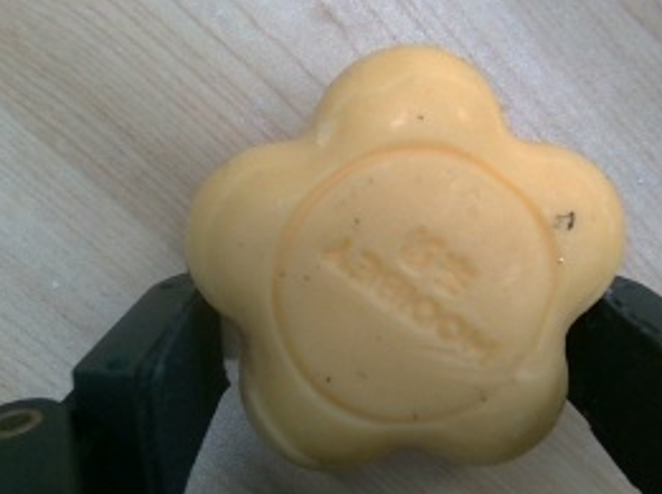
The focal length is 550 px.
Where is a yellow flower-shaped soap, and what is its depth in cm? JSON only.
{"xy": [404, 239], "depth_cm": 6.5}
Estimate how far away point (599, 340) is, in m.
0.084
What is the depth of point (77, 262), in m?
0.106
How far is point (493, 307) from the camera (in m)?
0.067
